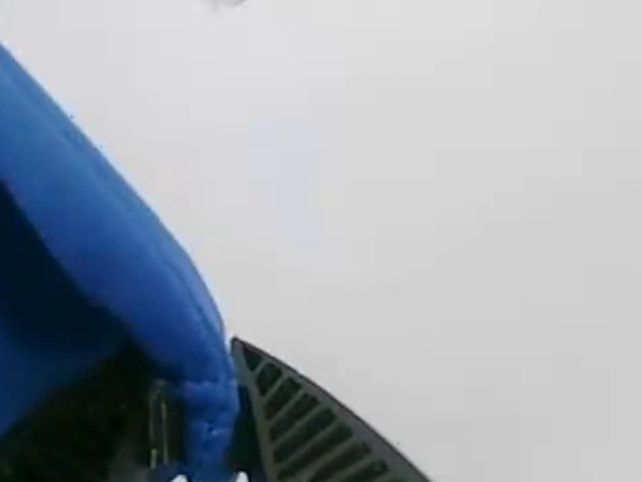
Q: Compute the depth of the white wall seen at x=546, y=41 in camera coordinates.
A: Roughly 38.3 cm.
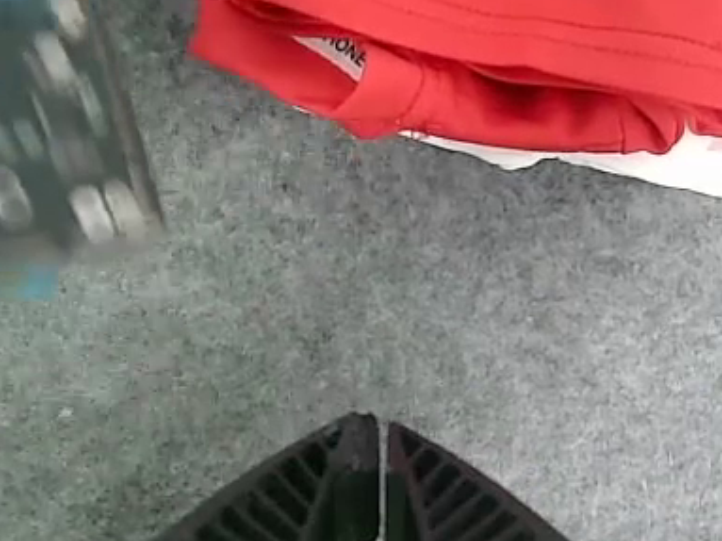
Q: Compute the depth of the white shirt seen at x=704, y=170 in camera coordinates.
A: Roughly 25.9 cm.
